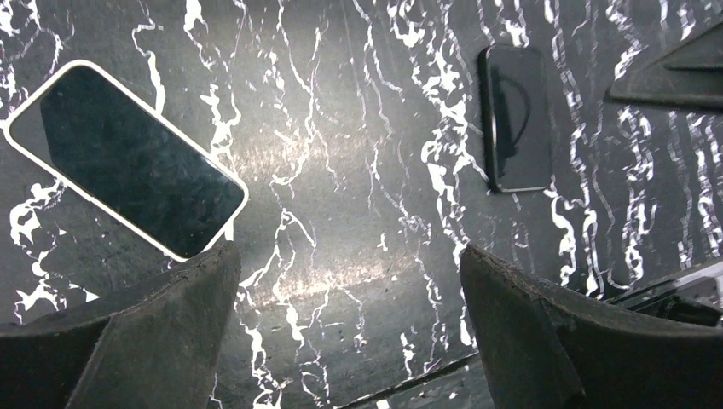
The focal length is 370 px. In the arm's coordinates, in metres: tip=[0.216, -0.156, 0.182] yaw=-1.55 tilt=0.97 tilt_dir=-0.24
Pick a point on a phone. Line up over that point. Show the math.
Phone: pixel (86, 129)
Where the gripper would land: (281, 238)
Offset right in the image ≈ -0.136 m
Offset up in the image ≈ 0.076 m
Image right, in the arm's axes = (cos(yaw), sin(yaw)) = (cos(-1.55), sin(-1.55)) = (0.021, -1.000)
Image up, in the arm's axes = (-sin(yaw), cos(yaw)) = (1.000, 0.021)
Move = offset right × image right + offset up × image up = -0.136 × (0.021, -1.000) + 0.076 × (1.000, 0.021) = (0.073, 0.138) m
Target = tip + move = (0.216, -0.156) + (0.073, 0.138) = (0.289, -0.018) m
Distance to move = √(0.073² + 0.138²) = 0.156 m
Lined up before the move (within 0.02 m)? 0.156 ≥ 0.02, so no
